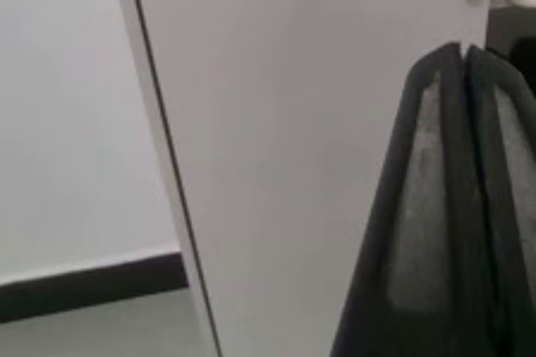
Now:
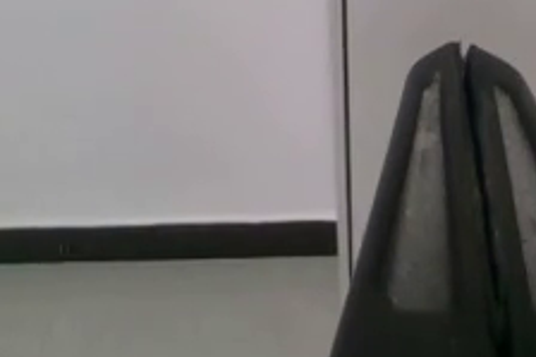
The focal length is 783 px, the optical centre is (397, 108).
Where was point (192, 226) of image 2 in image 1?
[41, 281]
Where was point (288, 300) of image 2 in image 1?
[157, 341]
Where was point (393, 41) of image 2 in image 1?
[207, 61]
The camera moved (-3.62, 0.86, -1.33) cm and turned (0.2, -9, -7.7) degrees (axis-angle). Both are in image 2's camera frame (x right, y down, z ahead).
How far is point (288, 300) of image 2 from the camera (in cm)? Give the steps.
Match in image 1: (157, 341)
Lens distortion: small
Corrected for the turn = (157, 341) rotated by (-0.2, 9, 7.7) degrees = (258, 310)
Disparity in x = 258 − 288 = -30 px
Pixels from centre = 258 − 397 = -139 px
Depth = (focal length × move right − pixels from centre × move ahead) ÷ disparity = (783 × (-3.62) − (-139) × (-1.33)) ÷ (-30) = (-2834.46 − 184.87) ÷ (-30) = -3019.33 ÷ (-30) = 100.6 cm
